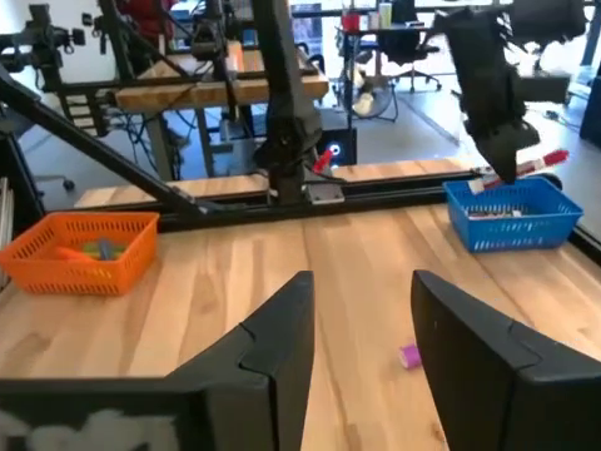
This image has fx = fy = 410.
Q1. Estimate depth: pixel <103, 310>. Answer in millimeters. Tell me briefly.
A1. Pixel <103, 310> sits 476 mm from the camera.

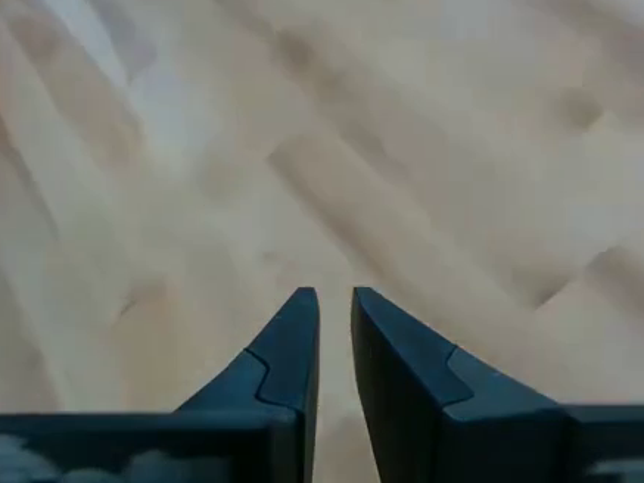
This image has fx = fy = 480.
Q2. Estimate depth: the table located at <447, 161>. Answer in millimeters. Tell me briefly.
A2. The table located at <447, 161> sits 245 mm from the camera.

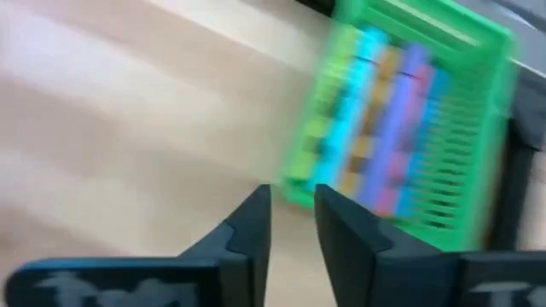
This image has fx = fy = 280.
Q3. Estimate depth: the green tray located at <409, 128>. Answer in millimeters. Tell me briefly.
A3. The green tray located at <409, 128> sits 200 mm from the camera.

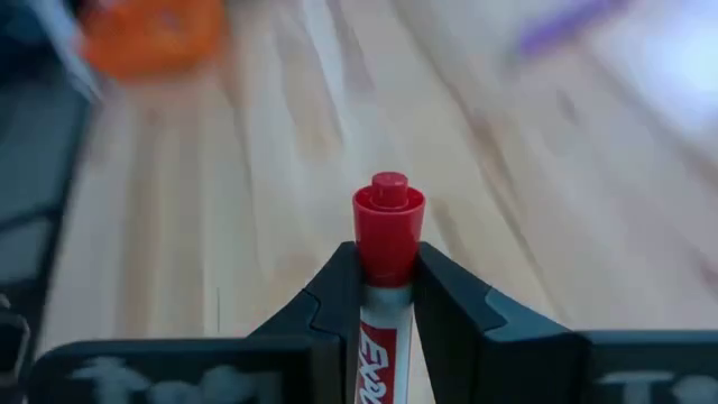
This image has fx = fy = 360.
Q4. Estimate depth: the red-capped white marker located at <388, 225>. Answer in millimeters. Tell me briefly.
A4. The red-capped white marker located at <388, 225> sits 88 mm from the camera.

